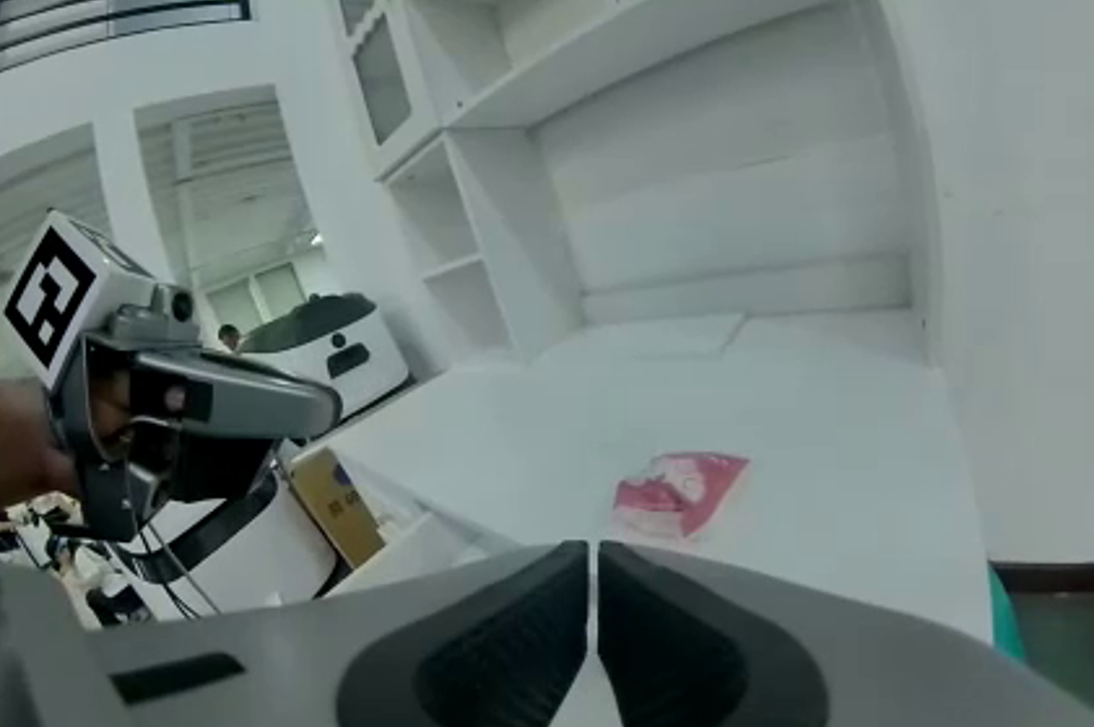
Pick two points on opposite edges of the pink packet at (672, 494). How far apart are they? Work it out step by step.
Real size ≈ 8.9 cm
Edges: (618, 487), (723, 502)
Size in pixels = √((723 - 618)² + (502 - 487)²) = 106 px
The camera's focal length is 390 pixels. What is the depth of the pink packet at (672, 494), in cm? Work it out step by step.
Distance from the camera = focal length × real size / size in pixels = 390 × 8.9 / 106 = 32.7 cm
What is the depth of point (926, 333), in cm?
41.2
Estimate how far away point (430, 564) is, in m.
0.481
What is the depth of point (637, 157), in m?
0.743
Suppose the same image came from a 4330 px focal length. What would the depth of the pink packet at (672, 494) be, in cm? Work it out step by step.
Distance from the camera = focal length × real size / size in pixels = 4330 × 8.9 / 106 = 363.6 cm
